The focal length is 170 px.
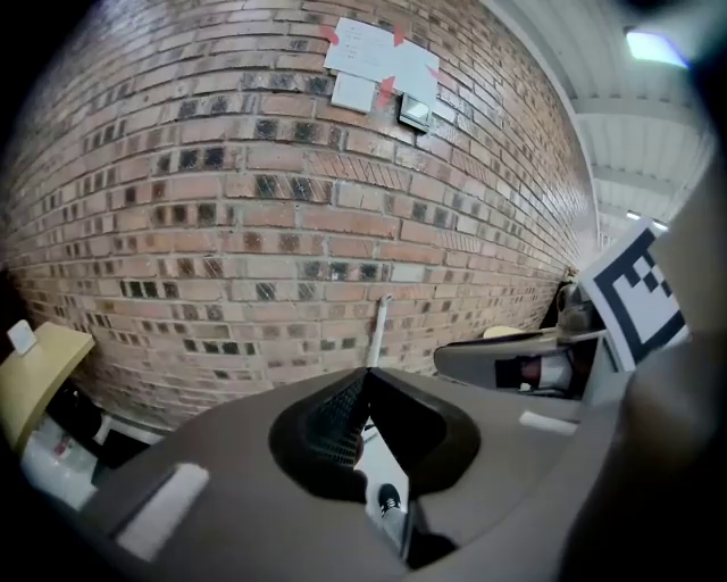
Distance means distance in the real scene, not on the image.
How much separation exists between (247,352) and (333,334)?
10.41 inches

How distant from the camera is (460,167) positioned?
0.409 metres

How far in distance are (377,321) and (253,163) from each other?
1.663 feet

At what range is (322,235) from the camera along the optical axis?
1.236ft

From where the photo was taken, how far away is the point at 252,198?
0.963 ft

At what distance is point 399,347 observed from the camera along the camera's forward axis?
62.3 cm

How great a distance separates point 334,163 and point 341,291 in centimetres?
30.8

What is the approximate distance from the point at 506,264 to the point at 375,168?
0.744m

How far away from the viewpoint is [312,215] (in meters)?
0.351

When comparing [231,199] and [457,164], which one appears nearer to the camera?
[231,199]

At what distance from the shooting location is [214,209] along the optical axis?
27.2 centimetres

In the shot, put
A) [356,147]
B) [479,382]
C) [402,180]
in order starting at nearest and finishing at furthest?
[479,382], [356,147], [402,180]

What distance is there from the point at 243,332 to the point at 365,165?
0.519 meters

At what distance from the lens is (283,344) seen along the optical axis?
0.457 meters

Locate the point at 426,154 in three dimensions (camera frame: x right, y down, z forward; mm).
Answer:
(162, -352, 364)

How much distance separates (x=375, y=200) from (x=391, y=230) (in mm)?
85

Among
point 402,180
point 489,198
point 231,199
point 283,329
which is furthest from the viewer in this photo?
point 489,198

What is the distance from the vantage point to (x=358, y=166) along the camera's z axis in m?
0.334

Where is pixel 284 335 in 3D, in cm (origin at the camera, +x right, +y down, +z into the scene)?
(-22.4, 13.2, 44.7)

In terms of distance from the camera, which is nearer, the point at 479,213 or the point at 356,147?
the point at 356,147

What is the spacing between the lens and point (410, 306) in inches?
21.87

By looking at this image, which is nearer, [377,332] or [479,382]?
[479,382]

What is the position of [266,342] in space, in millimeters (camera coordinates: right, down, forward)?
(-278, 153, 436)
